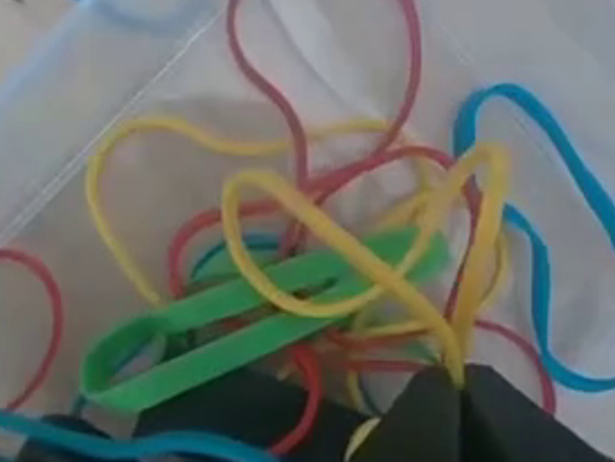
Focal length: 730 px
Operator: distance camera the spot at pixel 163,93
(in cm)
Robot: Measured from the camera, the spot at pixel 163,93 is 15.3 centimetres away.
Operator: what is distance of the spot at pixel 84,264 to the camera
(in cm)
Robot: In this image, the depth of the spot at pixel 84,264 is roughly 15.3 centimetres.
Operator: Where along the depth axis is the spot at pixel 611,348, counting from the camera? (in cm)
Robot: From the lens, the spot at pixel 611,348 is about 17.4 centimetres away.
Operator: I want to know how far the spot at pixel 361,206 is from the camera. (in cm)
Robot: The distance between the lens and the spot at pixel 361,206 is 15.8 centimetres.
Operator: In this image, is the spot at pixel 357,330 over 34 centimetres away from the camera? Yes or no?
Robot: No.
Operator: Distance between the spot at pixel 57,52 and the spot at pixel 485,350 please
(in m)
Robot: In the real scene, the spot at pixel 57,52 and the spot at pixel 485,350 are separated by 0.111 metres, point to point.
